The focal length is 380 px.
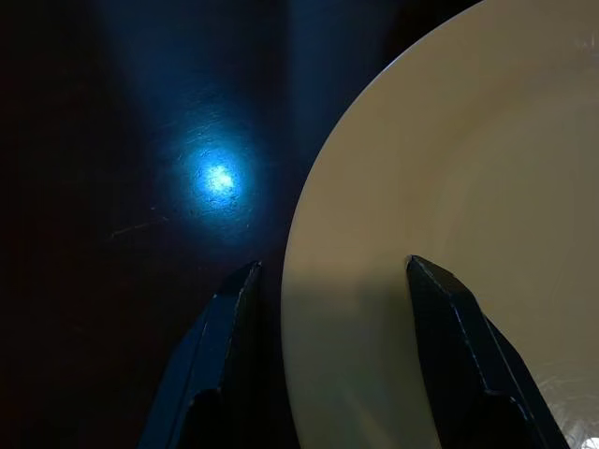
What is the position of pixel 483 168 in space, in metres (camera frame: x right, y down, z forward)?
(0.058, -0.018, 0.122)

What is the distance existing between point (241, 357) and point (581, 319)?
91 millimetres

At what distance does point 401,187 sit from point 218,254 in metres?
0.060

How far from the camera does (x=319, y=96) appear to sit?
14.9 cm

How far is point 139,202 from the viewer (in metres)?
0.126

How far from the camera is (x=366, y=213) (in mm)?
108

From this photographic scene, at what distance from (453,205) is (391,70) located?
0.149 ft

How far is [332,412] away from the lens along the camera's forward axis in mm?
87

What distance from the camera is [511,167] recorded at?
0.123 metres

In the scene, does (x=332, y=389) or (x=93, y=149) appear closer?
(x=332, y=389)

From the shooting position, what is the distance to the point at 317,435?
8.5 centimetres

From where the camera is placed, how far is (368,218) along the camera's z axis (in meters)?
0.108

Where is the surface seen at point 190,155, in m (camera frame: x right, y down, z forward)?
(-0.040, -0.024, 0.135)

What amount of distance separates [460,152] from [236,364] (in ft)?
0.308

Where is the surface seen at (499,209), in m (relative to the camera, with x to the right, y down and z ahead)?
(0.061, -0.004, 0.119)

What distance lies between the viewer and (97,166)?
0.133 metres

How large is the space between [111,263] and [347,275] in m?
0.072

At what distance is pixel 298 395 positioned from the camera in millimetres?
87

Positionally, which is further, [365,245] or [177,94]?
[177,94]

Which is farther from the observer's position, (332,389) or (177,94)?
(177,94)
